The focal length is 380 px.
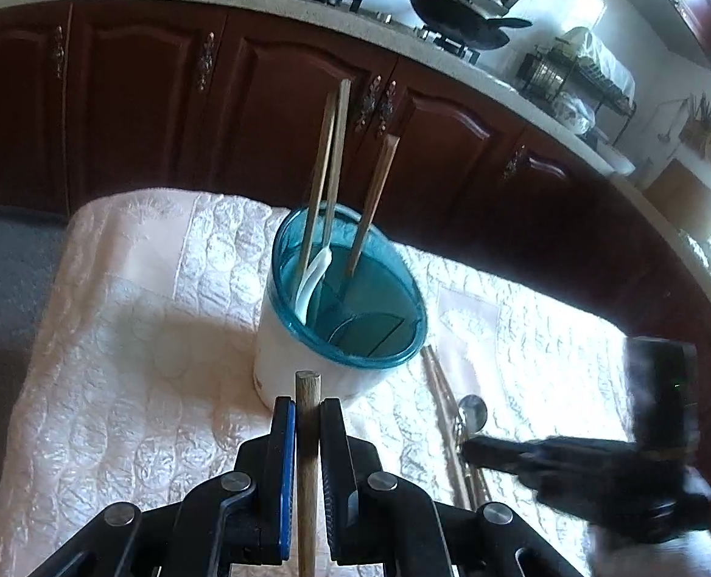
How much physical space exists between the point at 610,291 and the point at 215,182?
3.923 feet

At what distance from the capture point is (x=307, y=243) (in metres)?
0.254

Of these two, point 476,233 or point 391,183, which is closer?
point 391,183

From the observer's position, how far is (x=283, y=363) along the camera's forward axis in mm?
239

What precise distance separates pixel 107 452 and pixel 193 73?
2.736 ft

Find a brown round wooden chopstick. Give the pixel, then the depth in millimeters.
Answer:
(307, 532), 105 millimeters

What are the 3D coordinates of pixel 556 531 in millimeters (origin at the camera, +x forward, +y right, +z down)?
(306, 233, 254)

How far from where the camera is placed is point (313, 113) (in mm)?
843

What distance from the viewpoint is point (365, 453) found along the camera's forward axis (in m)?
0.090

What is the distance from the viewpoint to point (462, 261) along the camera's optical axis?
122.0cm

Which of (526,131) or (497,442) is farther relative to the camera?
(526,131)

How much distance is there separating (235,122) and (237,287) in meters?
0.665

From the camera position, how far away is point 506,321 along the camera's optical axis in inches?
18.76

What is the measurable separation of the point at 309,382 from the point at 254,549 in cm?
6.9

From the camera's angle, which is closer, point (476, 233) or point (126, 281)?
point (126, 281)

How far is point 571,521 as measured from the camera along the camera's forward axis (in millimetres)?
320

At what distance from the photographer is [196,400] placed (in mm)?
265

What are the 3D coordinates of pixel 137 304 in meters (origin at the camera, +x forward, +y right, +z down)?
(0.282, -0.185, 0.011)
